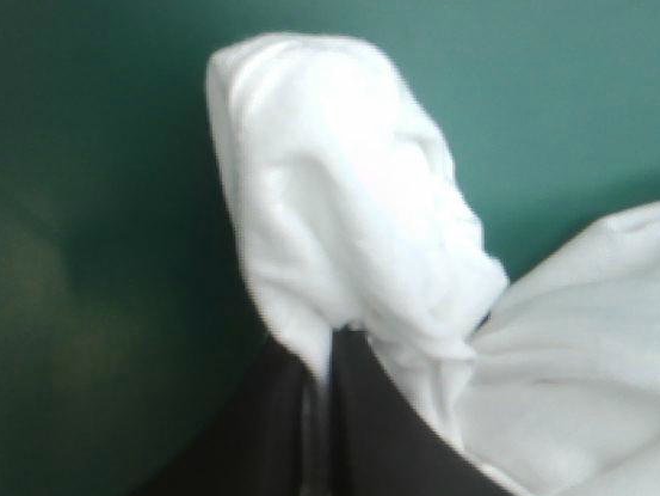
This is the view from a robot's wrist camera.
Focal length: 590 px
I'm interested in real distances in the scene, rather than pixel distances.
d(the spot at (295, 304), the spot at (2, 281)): 6.2 cm
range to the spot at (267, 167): 9.6 cm
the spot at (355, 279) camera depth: 10.5 cm
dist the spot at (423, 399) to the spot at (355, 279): 3.3 cm
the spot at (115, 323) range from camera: 12.4 cm
